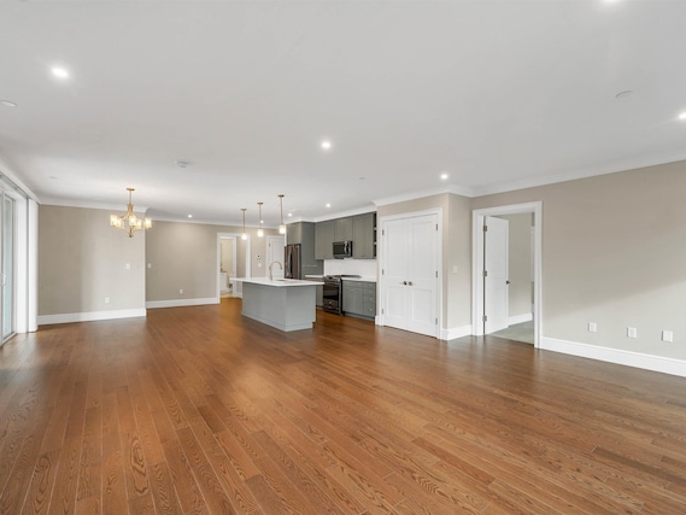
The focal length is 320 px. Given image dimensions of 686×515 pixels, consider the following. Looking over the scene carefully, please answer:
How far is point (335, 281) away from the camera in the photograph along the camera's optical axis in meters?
7.90

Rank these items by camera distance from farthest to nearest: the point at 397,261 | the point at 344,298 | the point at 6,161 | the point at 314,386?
the point at 344,298 → the point at 397,261 → the point at 6,161 → the point at 314,386

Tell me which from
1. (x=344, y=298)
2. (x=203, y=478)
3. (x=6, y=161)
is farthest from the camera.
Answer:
(x=344, y=298)

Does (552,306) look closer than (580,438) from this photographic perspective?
No

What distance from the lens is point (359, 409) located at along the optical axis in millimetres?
2817

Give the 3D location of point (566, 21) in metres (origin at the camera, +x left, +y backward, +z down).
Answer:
(-1.18, -1.67, -1.25)

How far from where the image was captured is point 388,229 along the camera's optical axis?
642 cm

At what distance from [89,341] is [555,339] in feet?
23.6

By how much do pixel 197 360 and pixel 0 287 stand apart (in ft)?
11.1

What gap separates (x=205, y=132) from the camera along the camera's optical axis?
3.08 m

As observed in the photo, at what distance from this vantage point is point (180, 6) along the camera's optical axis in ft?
5.13

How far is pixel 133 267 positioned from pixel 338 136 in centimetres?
642

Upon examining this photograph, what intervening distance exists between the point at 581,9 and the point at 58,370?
5.69 meters

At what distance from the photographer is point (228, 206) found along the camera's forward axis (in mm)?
7211

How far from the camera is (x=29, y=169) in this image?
436 centimetres

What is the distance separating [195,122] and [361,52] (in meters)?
1.74

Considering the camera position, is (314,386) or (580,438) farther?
(314,386)

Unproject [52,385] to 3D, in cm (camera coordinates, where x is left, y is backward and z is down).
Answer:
(305, -330, 134)

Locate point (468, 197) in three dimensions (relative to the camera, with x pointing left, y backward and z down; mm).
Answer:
(-2245, -5670, -1080)

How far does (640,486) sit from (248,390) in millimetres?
3037

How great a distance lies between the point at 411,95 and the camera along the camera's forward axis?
2411mm

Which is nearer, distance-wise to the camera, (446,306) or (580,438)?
(580,438)

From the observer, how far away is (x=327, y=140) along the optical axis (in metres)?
3.30
